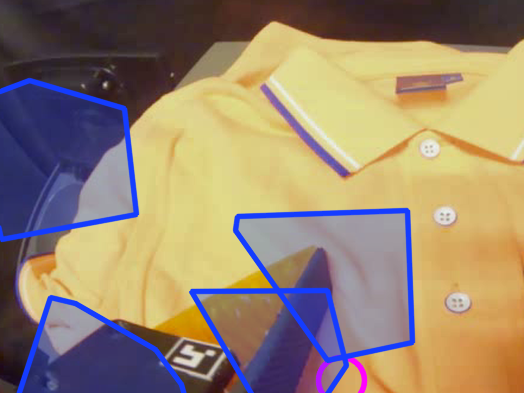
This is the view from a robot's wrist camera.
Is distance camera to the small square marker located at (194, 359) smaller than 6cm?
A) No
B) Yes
A
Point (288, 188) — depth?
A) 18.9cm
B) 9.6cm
A
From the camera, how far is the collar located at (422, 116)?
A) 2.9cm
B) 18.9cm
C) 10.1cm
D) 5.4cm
B
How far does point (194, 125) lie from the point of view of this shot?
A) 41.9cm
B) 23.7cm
B
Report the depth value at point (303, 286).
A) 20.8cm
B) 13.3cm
B
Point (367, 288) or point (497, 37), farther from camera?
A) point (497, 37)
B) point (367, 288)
A
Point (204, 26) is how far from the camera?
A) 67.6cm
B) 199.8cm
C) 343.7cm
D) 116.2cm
A
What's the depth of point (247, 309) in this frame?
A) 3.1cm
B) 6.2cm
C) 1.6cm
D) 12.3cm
D
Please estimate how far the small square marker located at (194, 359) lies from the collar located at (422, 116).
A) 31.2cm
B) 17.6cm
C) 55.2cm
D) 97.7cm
B
